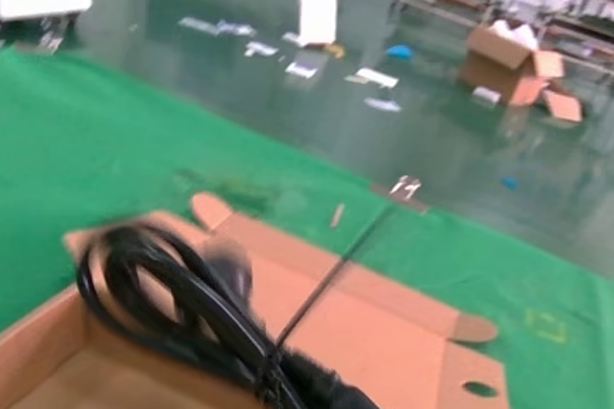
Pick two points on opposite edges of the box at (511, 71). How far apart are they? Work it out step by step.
Actual span ≈ 60.6 cm
Edge pixels: (467, 55), (546, 84)
Span in the image = √((546 − 467)² + (84 − 55)²) = 84 px
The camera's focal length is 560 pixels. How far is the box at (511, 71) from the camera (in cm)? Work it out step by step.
Depth = focal length × actual span ÷ span in the image = 560 × 60.6 ÷ 84 = 404.0 cm
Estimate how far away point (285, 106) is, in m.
3.121
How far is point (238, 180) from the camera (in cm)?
61.0
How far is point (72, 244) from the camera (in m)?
0.374
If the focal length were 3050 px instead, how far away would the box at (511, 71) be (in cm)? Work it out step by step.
Depth = focal length × actual span ÷ span in the image = 3050 × 60.6 ÷ 84 = 2200.4 cm
